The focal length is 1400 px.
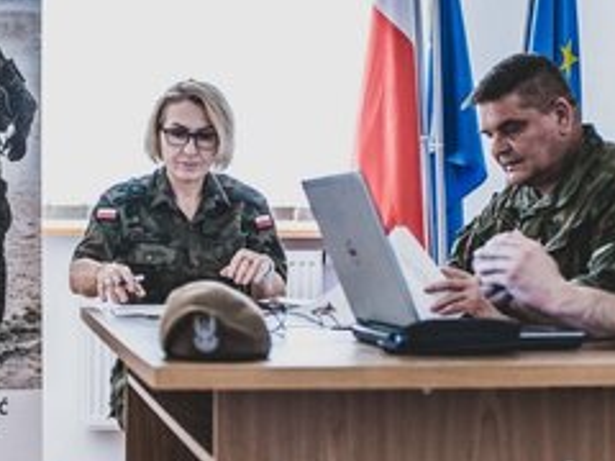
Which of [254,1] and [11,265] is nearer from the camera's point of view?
[11,265]

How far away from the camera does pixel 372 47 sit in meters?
4.38

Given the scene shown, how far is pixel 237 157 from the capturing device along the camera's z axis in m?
4.54

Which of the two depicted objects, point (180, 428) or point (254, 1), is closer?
point (180, 428)

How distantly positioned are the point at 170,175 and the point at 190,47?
94cm

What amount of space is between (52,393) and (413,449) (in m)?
2.85

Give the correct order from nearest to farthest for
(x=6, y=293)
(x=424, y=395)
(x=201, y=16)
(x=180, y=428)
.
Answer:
(x=424, y=395)
(x=180, y=428)
(x=6, y=293)
(x=201, y=16)

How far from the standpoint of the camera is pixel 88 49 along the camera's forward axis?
14.6ft

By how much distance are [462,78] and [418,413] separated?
2750 mm

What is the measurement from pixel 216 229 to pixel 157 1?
1.12 meters

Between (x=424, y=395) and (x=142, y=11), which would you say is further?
(x=142, y=11)

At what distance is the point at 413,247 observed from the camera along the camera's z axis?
6.82ft

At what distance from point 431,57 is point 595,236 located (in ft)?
4.90

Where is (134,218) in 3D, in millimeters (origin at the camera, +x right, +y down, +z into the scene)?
(-449, -31, 3641)

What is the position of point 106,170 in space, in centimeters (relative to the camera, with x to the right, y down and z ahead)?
(-64, -19, 446)

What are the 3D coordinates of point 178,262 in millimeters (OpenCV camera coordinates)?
(-332, 82, 3606)

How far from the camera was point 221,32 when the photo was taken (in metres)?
4.52

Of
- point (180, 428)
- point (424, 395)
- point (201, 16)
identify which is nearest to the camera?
point (424, 395)

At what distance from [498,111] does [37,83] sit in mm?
1379

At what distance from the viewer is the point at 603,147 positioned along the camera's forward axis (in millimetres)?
3166

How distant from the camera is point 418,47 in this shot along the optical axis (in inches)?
172

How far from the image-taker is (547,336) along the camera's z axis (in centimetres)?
189

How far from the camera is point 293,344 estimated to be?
1.97 meters
